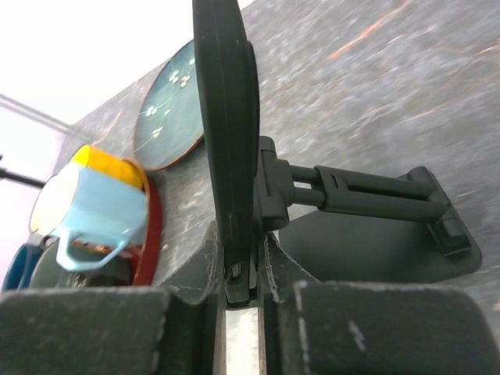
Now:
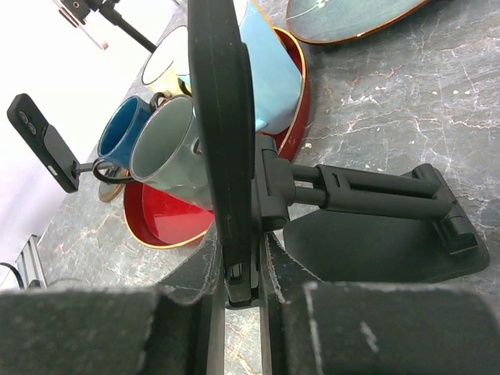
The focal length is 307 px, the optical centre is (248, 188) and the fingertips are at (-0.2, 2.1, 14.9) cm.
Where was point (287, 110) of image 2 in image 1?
[140, 228]
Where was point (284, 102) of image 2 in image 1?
[134, 225]
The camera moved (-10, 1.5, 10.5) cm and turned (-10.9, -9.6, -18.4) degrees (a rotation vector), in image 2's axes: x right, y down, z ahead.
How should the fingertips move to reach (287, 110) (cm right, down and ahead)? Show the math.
Match in image 1: (140, 228)
Lens distortion: small
With the camera's turn undone = (140, 228) rotated by (10.9, 9.6, 18.4) degrees = (197, 143)
Parallax in x = 197 − 287 = -90 px
Pixels from centre = 197 − 248 = -51 px
Depth = (focal length × move right − pixels from centre × move ahead) / parallax = (307 × (-10) − (-51) × 10.5) / (-90) = (-3070 − (-535.5)) / (-90) = -2534.5 / (-90) = 28.2 cm
Right of the camera = (x − centre x) × depth / focal length = (287 − 248) × 28.2 / 307 = 3.6 cm
Down from the camera = (y − centre y) × depth / focal length = (110 − 188) × 28.2 / 307 = -7.2 cm
Offset = (right, down, depth) − fingertips = (3.6, -7.2, 28.2) − (-0.2, 2.1, 14.9) = (3.8, -9.3, 13.3) cm
Is that point where the fingertips would close? no
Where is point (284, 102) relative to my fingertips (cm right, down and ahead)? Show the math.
Match in image 1: (134, 225)
Lens distortion: small
With the camera's turn undone = (134, 225) rotated by (10.9, 9.6, 18.4) degrees = (192, 139)
Parallax in x = 192 − 284 = -92 px
Pixels from centre = 192 − 248 = -56 px
Depth = (focal length × move right − pixels from centre × move ahead) / parallax = (307 × (-10) − (-56) × 10.5) / (-92) = (-3070 − (-588)) / (-92) = -2482 / (-92) = 27.0 cm
Right of the camera = (x − centre x) × depth / focal length = (284 − 248) × 27.0 / 307 = 3.2 cm
Down from the camera = (y − centre y) × depth / focal length = (102 − 188) × 27.0 / 307 = -7.6 cm
Offset = (right, down, depth) − fingertips = (3.2, -7.6, 27.0) − (-0.2, 2.1, 14.9) = (3.4, -9.7, 12.1) cm
Is that point where the fingertips would close? no
